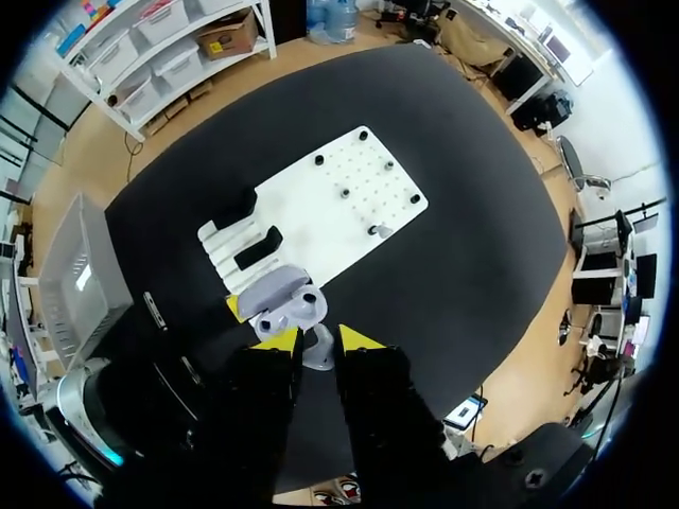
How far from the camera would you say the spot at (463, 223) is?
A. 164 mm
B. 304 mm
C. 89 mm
B
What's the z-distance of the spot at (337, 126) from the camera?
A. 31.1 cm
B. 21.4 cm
A
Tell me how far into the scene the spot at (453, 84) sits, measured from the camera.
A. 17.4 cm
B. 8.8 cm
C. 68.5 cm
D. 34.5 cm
D
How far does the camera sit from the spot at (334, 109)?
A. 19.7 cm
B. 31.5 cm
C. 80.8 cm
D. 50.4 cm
B
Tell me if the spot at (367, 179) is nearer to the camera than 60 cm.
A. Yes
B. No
A
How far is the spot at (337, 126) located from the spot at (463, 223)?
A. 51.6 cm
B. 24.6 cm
B
